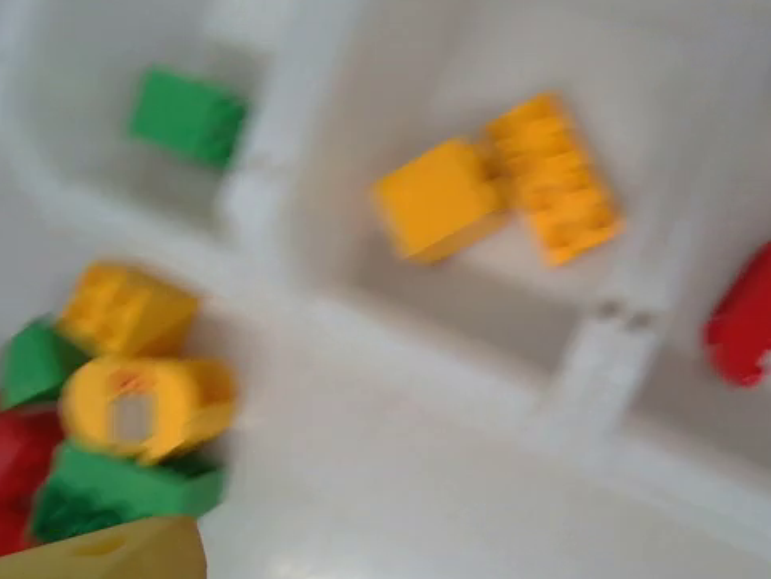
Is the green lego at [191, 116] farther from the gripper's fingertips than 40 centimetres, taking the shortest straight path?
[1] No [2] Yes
[1]
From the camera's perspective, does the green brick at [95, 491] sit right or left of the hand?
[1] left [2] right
[1]
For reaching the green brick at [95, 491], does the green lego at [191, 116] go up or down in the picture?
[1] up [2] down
[2]
